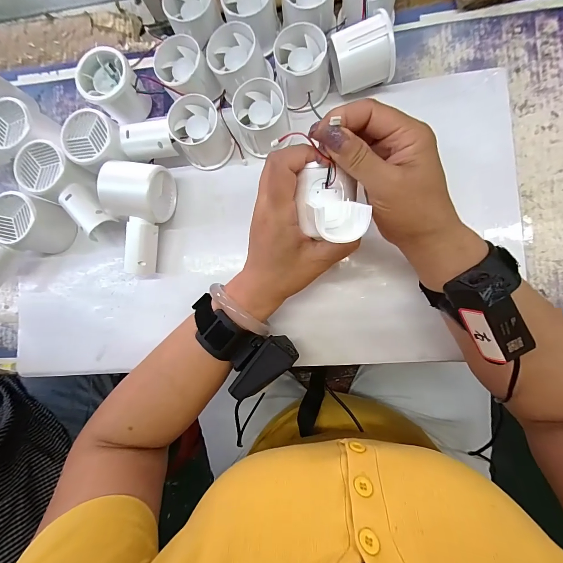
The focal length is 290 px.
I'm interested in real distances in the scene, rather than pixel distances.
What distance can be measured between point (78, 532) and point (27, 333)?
0.26 m

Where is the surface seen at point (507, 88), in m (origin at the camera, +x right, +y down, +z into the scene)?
(0.229, -0.195, 0.294)

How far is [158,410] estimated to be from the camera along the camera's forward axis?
0.857 feet

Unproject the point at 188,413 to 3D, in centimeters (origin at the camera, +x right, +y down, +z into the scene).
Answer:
(-8.8, 12.5, 27.6)

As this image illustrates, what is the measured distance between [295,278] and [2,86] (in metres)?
0.39

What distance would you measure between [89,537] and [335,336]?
0.24 metres

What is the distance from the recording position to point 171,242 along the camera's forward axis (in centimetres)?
32.6

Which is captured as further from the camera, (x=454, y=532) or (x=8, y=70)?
(x=8, y=70)

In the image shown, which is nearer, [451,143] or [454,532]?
[454,532]

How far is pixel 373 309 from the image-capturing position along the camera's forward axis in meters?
0.31

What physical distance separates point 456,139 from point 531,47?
0.376 ft

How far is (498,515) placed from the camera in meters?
0.18

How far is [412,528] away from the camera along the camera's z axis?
18.3cm

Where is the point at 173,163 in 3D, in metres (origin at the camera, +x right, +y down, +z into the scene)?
(-0.129, -0.141, 0.348)

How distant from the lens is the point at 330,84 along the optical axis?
0.32 meters

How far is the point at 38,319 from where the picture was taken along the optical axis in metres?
0.34

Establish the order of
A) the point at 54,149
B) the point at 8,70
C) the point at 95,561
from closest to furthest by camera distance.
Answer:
1. the point at 95,561
2. the point at 54,149
3. the point at 8,70

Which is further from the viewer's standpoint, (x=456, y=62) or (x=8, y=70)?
(x=8, y=70)

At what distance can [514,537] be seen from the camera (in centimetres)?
17.2

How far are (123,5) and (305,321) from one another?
0.44 meters

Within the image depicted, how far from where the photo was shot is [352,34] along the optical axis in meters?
0.26

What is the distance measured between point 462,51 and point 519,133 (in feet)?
0.34

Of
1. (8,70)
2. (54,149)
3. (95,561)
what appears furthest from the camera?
(8,70)
